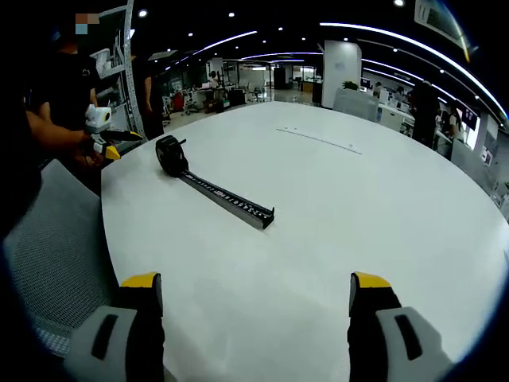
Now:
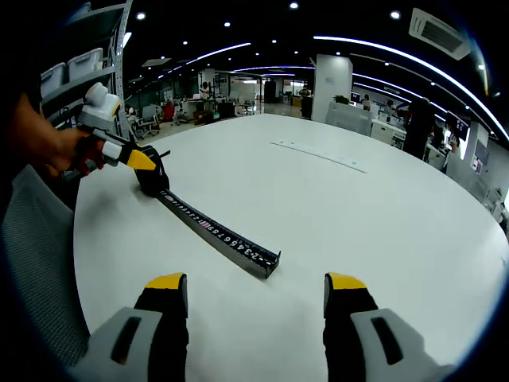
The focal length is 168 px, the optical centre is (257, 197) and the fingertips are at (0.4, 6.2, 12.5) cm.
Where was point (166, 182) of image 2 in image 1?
[186, 164]
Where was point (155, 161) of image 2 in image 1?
[176, 148]
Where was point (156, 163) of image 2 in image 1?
[176, 149]
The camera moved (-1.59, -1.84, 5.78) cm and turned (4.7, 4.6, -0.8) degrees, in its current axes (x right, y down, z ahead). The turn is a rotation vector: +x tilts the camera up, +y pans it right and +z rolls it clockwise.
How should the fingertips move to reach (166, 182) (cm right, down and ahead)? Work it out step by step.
Same point in image 1: (186, 164)
Lens distortion: too large to triangulate
Estimated depth ≈ 27.3 cm
Right of the camera ≈ -16.4 cm
Down from the camera ≈ -2.6 cm
From the fingertips = (right, down, depth) − fingertips = (-16.4, -2.6, 27.3) − (0.4, 6.2, 12.5) = (-16.8, -8.8, 14.8) cm
Between the fingers? no
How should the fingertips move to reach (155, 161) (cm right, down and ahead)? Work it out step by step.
Same point in image 1: (176, 148)
Lens distortion: too large to triangulate
Estimated depth ≈ 24.9 cm
Right of the camera ≈ -17.6 cm
Down from the camera ≈ -6.1 cm
From the fingertips = (right, down, depth) − fingertips = (-17.6, -6.1, 24.9) − (0.4, 6.2, 12.5) = (-18.0, -12.3, 12.4) cm
Between the fingers? no
